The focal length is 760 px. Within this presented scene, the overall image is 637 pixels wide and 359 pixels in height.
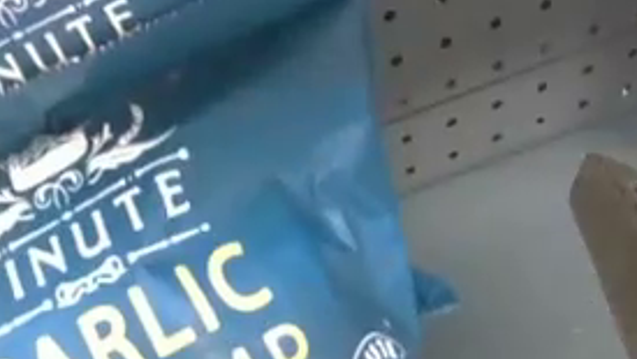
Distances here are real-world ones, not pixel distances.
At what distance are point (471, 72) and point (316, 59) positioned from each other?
0.531 ft

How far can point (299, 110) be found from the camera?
0.224 metres

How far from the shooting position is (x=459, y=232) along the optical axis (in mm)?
390

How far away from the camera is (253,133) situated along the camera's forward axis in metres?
0.216

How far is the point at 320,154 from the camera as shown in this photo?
0.230m

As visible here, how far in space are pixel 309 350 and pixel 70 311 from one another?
6.3 centimetres

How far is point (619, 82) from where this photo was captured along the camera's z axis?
409 mm

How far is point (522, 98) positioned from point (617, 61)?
50 mm

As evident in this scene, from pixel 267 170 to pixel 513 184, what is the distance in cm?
21.8

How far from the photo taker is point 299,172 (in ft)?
0.747

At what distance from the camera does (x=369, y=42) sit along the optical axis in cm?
24.0

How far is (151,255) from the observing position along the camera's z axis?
0.632 feet

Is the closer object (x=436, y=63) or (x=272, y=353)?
(x=272, y=353)

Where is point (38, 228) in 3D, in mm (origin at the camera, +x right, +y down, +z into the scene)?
(-76, 13, 199)

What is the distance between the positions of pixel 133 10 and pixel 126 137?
43 millimetres

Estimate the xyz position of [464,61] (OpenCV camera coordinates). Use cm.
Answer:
(6.6, -5.4, 36.7)

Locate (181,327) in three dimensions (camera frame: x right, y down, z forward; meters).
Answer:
(-0.035, 0.038, 0.189)

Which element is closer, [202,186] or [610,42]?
[202,186]

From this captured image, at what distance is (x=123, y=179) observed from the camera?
0.199 m

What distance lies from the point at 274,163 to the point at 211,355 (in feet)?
0.197
